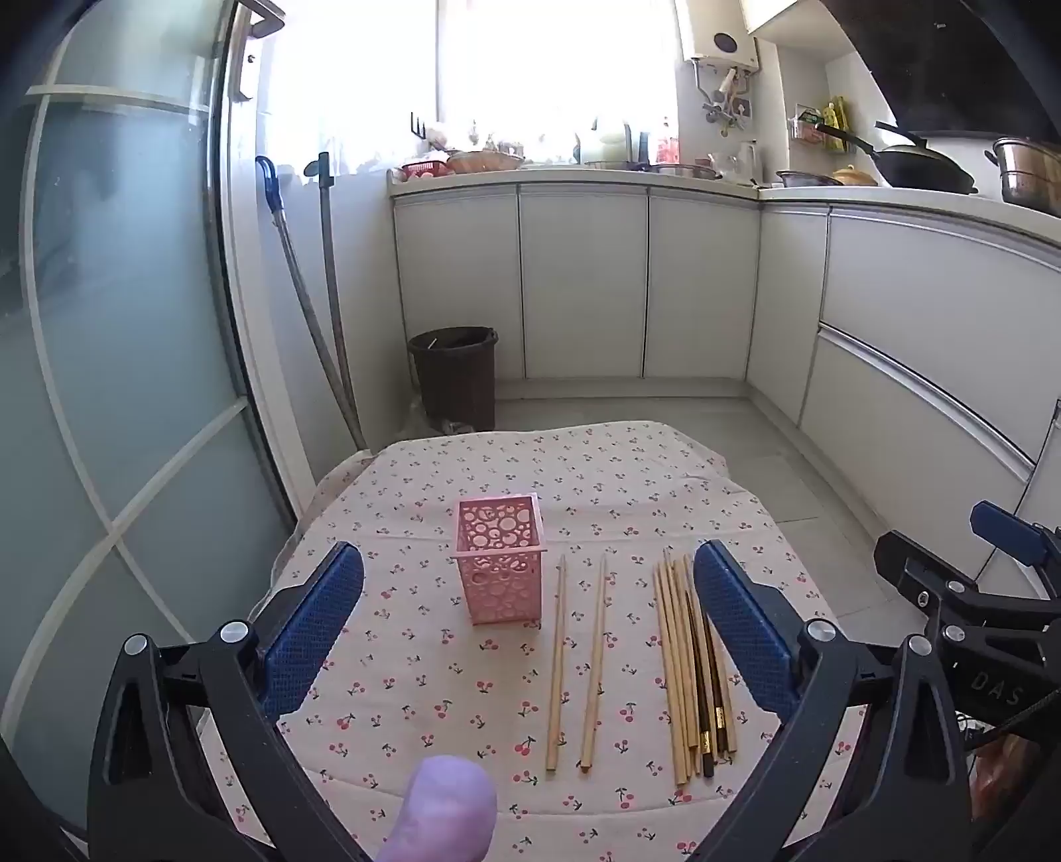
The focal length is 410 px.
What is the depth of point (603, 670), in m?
0.306
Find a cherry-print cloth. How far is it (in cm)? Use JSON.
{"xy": [410, 683], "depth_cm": 29.4}
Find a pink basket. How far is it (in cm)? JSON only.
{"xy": [499, 531], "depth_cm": 37.7}
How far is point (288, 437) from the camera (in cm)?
49.5
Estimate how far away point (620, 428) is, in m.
0.677
